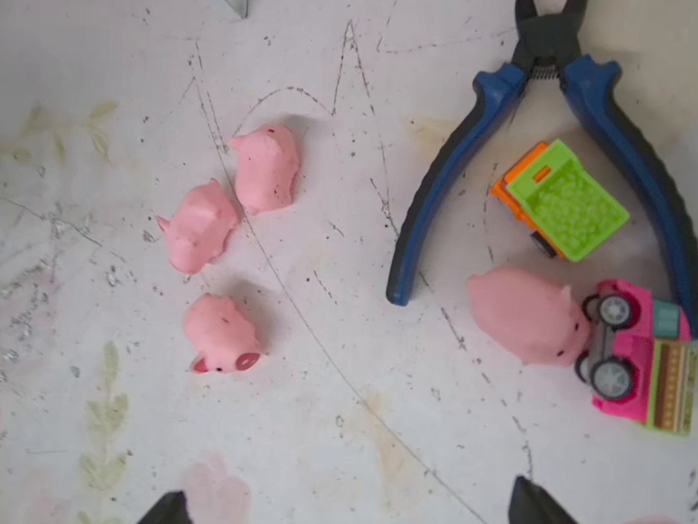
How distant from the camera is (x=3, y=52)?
364 millimetres

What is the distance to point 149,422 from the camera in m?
0.265

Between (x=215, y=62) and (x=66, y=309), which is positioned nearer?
(x=215, y=62)

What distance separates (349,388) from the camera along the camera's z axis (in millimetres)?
221

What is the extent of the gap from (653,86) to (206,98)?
238mm

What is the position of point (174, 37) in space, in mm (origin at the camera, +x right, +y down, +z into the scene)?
(-117, -140, 293)

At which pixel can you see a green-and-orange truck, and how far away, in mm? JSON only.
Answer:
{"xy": [564, 208], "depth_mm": 167}

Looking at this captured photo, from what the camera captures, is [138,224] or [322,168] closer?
[322,168]

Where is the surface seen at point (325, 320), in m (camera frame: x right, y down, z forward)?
(-0.012, 0.028, 0.229)

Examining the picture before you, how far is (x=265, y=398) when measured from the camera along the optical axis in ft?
0.781

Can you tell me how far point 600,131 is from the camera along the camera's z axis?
0.177m

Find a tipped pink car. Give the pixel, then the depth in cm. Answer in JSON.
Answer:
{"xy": [639, 366], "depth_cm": 15.5}

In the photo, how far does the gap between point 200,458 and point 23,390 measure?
0.160 m

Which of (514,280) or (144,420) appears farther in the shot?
(144,420)

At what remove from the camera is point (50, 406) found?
0.299m

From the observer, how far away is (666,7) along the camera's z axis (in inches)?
7.35

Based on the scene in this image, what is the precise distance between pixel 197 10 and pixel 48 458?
0.296 m

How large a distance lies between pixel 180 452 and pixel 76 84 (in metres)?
0.259

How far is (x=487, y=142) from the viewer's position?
209mm
